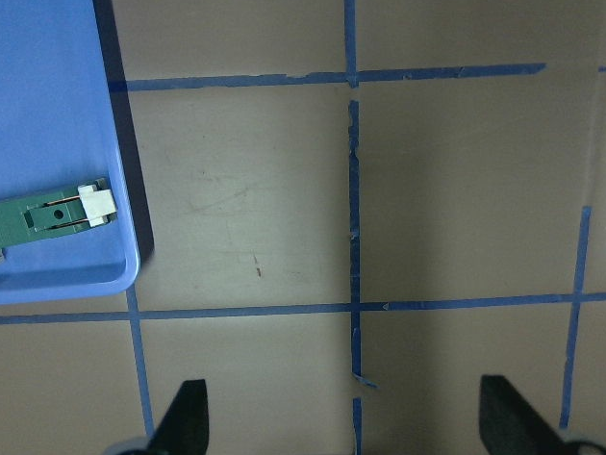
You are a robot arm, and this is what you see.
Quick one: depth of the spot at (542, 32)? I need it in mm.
approximately 417 millimeters

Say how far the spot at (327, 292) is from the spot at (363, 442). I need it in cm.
approximately 19.5 centimeters

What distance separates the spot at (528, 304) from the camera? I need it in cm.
approximately 48.3 centimeters

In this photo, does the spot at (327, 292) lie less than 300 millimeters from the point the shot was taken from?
no

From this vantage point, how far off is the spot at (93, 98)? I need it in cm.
approximately 43.1 centimeters

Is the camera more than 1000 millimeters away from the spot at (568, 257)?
no

